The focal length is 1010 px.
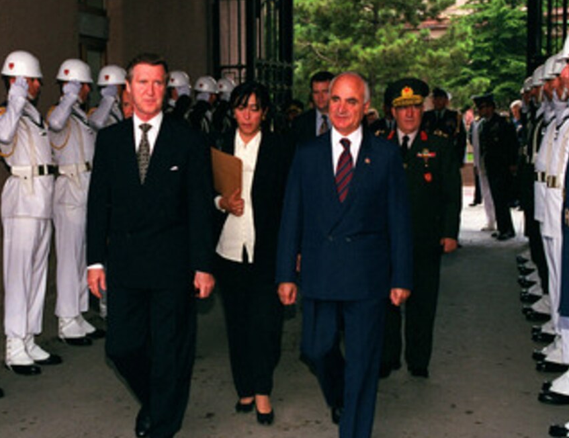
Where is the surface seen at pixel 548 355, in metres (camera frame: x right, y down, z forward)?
(1.94, 1.00, 7.44)

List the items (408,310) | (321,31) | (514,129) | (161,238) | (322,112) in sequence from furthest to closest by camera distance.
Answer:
(321,31) > (514,129) > (322,112) > (408,310) > (161,238)

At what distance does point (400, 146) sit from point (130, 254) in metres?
2.65

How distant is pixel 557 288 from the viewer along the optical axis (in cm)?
714

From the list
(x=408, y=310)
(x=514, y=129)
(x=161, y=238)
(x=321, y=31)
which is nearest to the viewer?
(x=161, y=238)

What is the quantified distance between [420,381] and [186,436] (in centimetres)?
197

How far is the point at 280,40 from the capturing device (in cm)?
1588

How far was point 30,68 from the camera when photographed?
23.9 ft

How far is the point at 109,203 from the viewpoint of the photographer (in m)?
5.35

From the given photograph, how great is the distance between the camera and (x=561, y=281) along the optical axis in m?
4.75

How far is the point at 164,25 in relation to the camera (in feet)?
45.5

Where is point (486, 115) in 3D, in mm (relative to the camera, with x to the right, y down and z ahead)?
(3167, -1615, 15909)

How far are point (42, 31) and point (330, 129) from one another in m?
5.34

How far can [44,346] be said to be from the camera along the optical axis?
7971mm

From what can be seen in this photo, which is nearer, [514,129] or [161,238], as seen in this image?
[161,238]

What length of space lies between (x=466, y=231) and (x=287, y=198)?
11528 mm

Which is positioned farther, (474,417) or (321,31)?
(321,31)

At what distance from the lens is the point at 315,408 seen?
20.6ft

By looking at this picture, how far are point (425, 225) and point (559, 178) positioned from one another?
0.95 meters

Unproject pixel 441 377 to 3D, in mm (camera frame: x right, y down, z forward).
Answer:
(1107, 1115, 7116)

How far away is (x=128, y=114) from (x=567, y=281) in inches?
194

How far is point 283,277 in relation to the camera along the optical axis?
5345mm

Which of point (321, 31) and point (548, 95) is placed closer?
point (548, 95)
